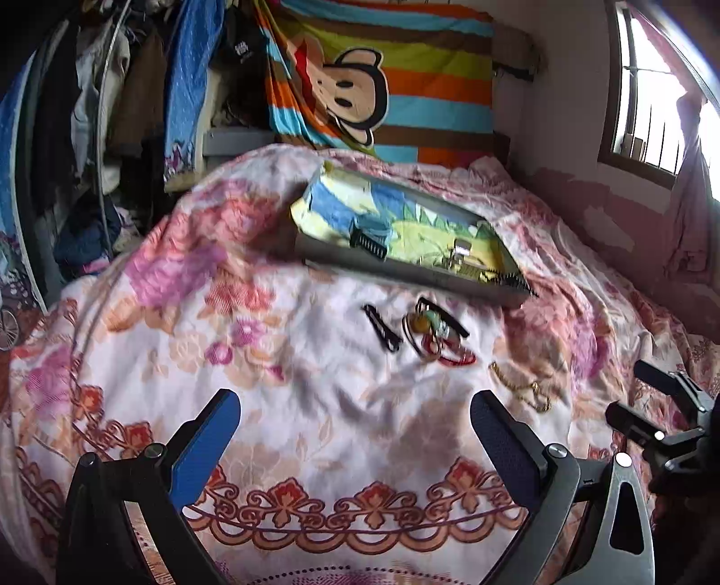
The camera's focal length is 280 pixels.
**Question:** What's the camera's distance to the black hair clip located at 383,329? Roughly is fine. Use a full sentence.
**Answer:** The camera is separated from the black hair clip located at 383,329 by 10 inches.

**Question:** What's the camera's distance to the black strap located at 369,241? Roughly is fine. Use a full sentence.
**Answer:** Measured from the camera, the black strap located at 369,241 is 11 inches away.

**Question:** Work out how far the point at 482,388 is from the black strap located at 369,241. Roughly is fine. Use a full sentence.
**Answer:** distance from the point at 482,388 to the black strap located at 369,241 is roughly 7 inches

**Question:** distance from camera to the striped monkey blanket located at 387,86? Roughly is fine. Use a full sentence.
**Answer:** In camera coordinates, the striped monkey blanket located at 387,86 has a depth of 48 inches.

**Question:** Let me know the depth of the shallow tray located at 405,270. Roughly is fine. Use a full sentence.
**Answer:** The distance from the camera to the shallow tray located at 405,270 is 13 inches.

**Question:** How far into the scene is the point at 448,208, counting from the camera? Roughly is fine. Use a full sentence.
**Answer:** The point at 448,208 has a depth from the camera of 20 inches.

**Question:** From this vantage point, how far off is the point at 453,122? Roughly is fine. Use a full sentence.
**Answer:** Seen from the camera, the point at 453,122 lies at a depth of 54 inches.

